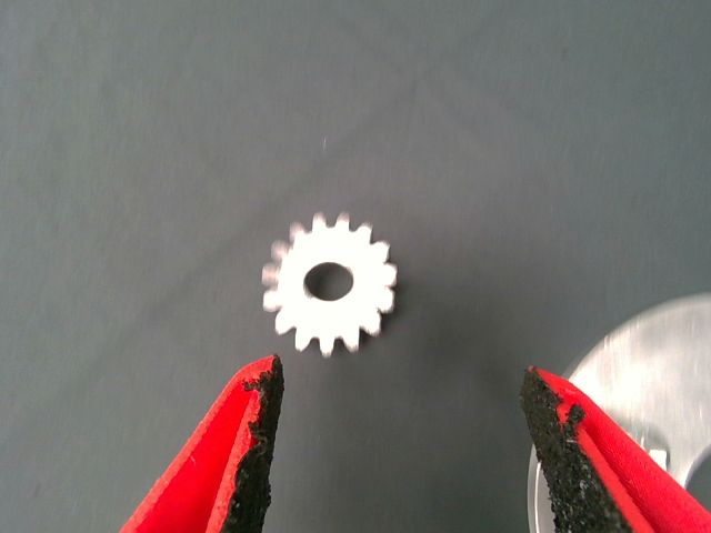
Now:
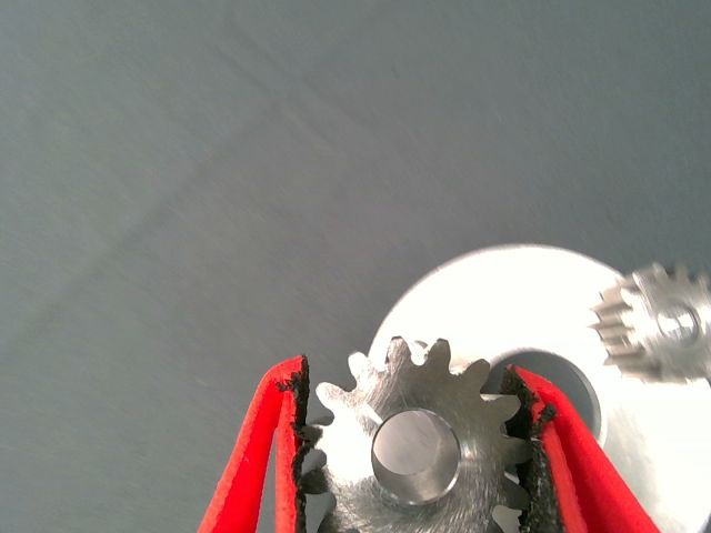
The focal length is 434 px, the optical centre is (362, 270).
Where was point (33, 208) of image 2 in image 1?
[99, 197]
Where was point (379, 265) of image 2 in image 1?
[546, 298]
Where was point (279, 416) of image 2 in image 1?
on the gripper
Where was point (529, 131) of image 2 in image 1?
out of view
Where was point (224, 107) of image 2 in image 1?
[342, 78]
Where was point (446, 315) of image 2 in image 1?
[644, 373]
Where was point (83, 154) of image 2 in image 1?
[161, 131]
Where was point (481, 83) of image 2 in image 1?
[679, 63]
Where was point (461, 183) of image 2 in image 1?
[652, 196]
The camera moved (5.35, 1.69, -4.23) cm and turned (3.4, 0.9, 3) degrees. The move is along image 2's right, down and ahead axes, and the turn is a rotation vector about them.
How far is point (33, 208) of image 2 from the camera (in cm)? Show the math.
In image 1: (99, 197)
Lens distortion: small
With the camera's turn undone = (99, 197) rotated by (-3.4, -0.9, -3) degrees = (89, 237)
Shift in x = 89 − 33 = 56 px
Pixels from centre = 89 − 362 = -273 px
Depth = (focal length × move right − pixels from centre × move ahead) ÷ shift = (434 × 5.35 − (-273) × (-4.23)) ÷ 56 = (2321.9 − 1154.79) ÷ 56 = 1167.11 ÷ 56 = 20.8 cm
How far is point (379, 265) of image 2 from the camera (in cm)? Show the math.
In image 1: (546, 298)
Lens distortion: small
With the camera's turn undone = (546, 298) rotated by (-3.4, -0.9, -3) degrees = (541, 314)
Shift in x = 541 − 379 = 162 px
Pixels from centre = 541 − 362 = 179 px
Depth = (focal length × move right − pixels from centre × move ahead) ÷ shift = (434 × 5.35 − 179 × (-4.23)) ÷ 162 = (2321.9 − (-757.17)) ÷ 162 = 3079.07 ÷ 162 = 19.0 cm
